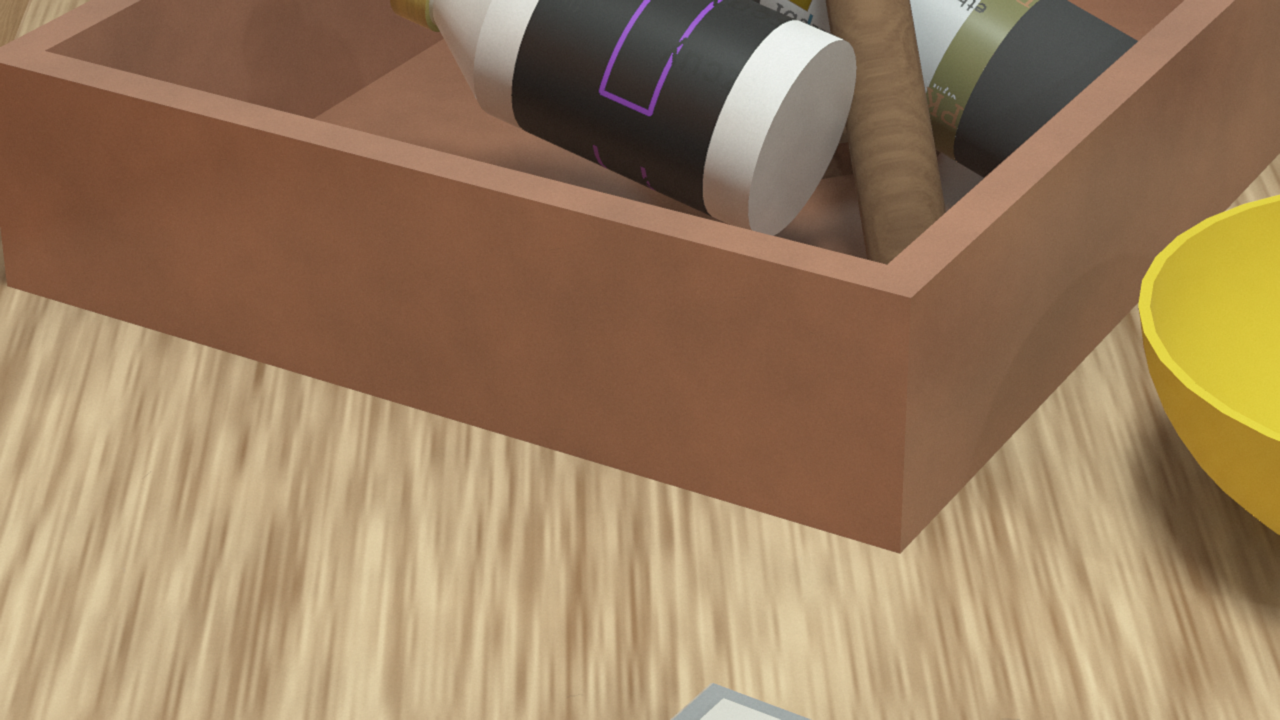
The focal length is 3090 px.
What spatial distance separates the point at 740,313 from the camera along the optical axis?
2.600ft

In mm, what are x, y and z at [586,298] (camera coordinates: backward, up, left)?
(-817, 16, 14)

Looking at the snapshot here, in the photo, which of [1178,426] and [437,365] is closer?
[1178,426]

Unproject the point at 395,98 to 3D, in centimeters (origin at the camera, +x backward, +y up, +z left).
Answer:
(-104.5, 8.9, 8.3)

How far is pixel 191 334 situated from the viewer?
2.954 feet

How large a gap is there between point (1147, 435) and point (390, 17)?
1.098 feet

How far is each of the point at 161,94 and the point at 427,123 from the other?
0.17m

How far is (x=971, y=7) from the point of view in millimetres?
934

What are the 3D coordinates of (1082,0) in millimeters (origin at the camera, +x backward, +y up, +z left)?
(-1118, 130, -160)

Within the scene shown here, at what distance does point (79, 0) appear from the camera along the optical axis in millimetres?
1130

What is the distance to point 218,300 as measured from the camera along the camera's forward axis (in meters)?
0.89

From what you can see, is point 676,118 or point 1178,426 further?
point 676,118

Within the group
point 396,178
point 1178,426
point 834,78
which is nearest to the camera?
point 1178,426

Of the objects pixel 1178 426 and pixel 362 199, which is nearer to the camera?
pixel 1178 426

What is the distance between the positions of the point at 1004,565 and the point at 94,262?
0.954ft

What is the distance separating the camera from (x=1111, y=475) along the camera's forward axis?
2.733 feet

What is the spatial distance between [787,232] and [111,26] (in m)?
0.21

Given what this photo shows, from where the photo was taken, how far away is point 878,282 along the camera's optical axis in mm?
770

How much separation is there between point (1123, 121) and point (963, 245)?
4.10 inches

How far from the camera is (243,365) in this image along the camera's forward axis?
88.9 centimetres

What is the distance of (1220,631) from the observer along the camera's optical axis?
0.77 metres

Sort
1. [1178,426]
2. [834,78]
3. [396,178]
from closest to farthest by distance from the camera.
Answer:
[1178,426] → [396,178] → [834,78]

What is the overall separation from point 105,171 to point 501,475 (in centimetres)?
15.5
